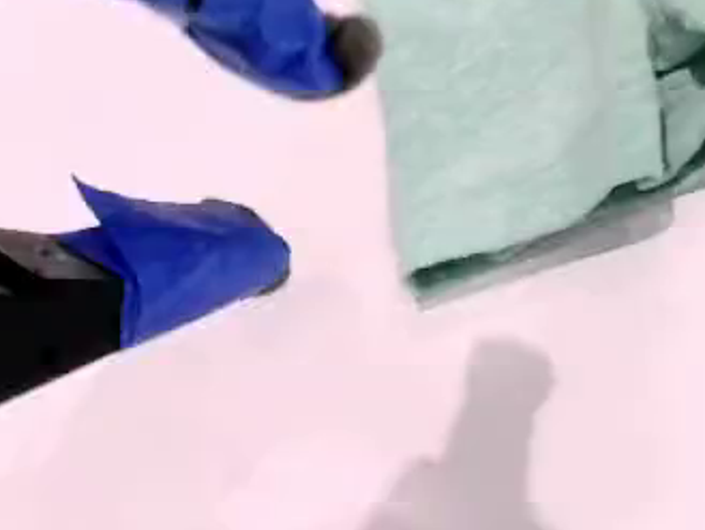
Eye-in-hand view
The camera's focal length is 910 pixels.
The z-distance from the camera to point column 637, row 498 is 128 mm.
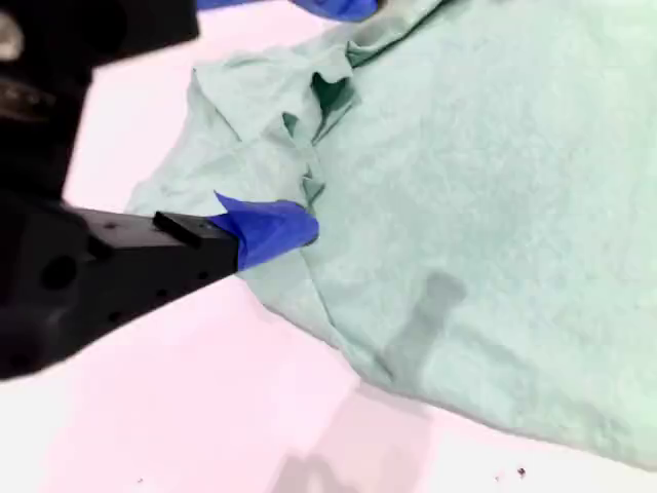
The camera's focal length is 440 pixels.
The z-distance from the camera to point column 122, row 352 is 213 mm.
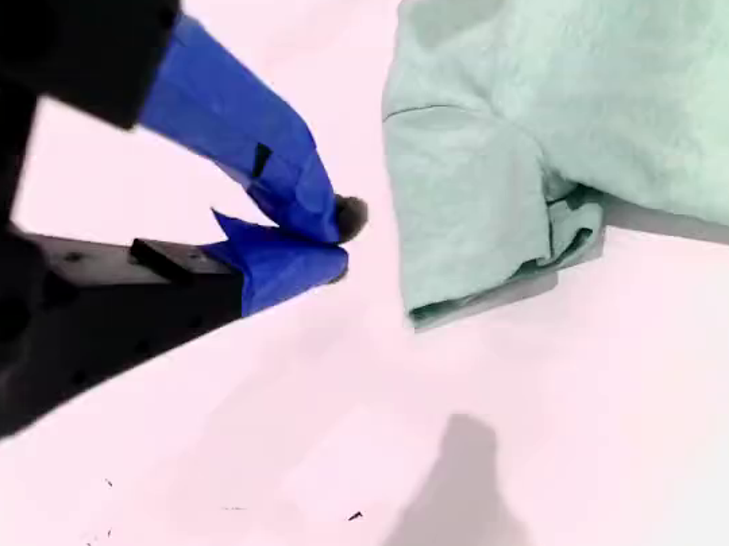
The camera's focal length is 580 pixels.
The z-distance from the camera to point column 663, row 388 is 122 mm.
